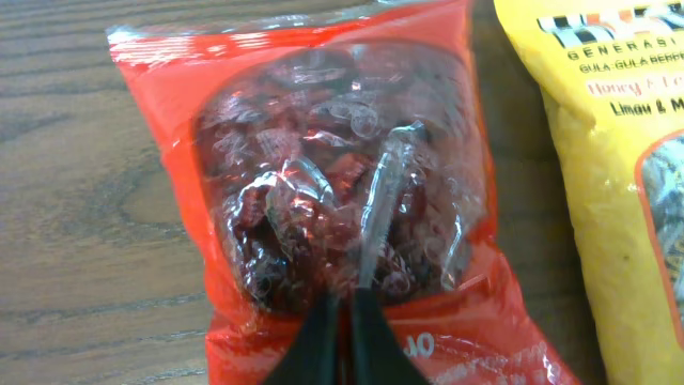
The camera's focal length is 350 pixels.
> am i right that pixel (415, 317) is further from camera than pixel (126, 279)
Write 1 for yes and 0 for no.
0
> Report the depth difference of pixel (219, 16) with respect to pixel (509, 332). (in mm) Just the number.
49
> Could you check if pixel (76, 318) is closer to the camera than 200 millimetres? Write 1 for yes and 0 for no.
1
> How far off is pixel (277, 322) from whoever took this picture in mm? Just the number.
94
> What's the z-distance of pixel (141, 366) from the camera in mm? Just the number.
114
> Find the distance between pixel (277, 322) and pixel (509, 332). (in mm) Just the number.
67
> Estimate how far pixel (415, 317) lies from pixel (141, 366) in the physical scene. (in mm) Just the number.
91
